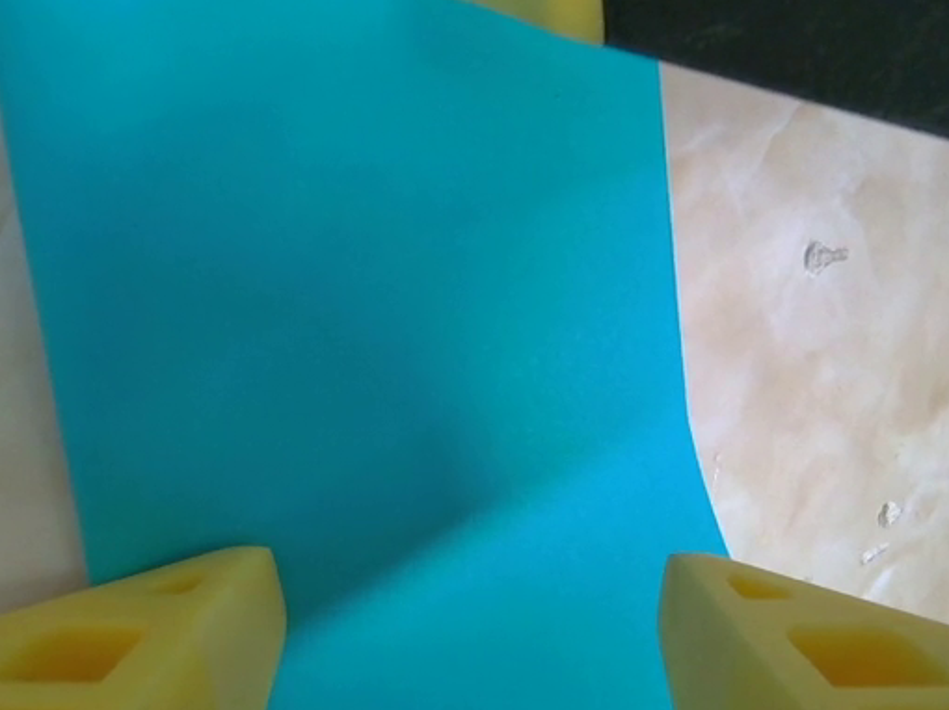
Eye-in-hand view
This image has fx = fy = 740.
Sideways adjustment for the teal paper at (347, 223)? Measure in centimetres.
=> Close to 1.5 centimetres left.
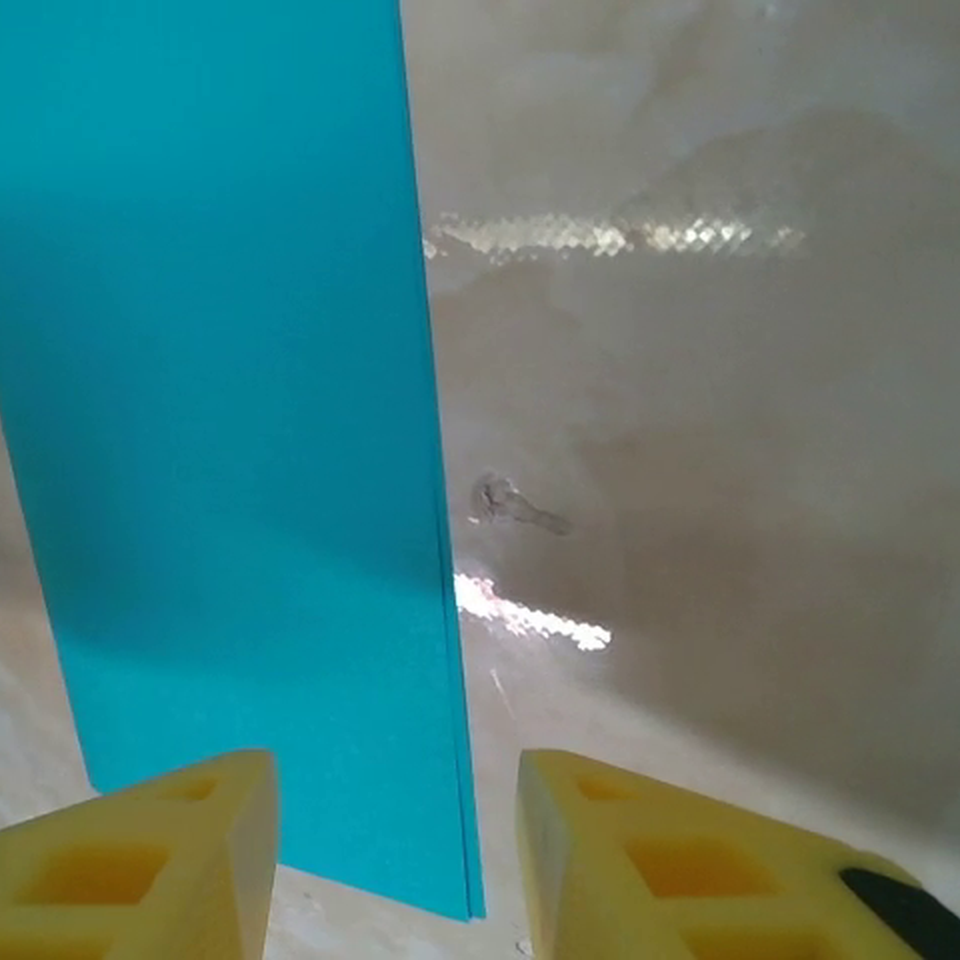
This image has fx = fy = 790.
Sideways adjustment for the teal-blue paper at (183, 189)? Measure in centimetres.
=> Close to 3.2 centimetres left.
